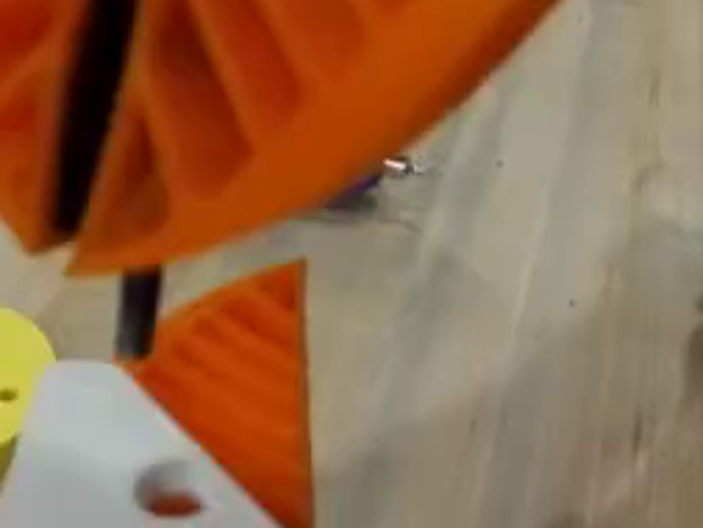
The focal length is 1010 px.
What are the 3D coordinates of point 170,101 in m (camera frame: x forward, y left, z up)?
(0.110, 0.020, 0.018)

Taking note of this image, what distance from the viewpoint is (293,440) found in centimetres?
14.9

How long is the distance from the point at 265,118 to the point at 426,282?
36.4 centimetres

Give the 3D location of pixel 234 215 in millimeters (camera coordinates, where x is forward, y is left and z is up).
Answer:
(110, 13, 5)

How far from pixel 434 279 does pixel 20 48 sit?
1.177ft

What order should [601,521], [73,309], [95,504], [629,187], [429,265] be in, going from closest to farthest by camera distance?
1. [95,504]
2. [601,521]
3. [73,309]
4. [429,265]
5. [629,187]

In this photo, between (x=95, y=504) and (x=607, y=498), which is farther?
(x=607, y=498)

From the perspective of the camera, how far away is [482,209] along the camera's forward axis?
519 millimetres

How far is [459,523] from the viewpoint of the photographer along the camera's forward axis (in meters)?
0.357

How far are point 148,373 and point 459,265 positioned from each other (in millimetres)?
345

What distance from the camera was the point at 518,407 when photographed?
0.408 metres

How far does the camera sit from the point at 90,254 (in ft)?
0.389

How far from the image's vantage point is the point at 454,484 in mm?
371

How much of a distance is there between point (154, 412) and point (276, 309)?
0.088 feet

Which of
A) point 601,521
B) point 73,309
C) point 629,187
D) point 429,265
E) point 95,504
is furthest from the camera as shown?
point 629,187

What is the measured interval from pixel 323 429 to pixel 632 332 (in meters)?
0.155

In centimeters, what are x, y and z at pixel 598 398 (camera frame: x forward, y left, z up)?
(41.7, -10.0, -5.4)

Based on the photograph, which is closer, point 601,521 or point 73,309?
point 601,521

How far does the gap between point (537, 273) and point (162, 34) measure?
38.8cm

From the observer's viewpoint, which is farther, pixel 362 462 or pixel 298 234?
pixel 298 234

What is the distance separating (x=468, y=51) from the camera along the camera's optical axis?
9.6 cm

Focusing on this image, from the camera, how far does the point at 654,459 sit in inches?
15.50

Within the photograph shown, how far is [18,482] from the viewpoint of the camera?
0.116 m
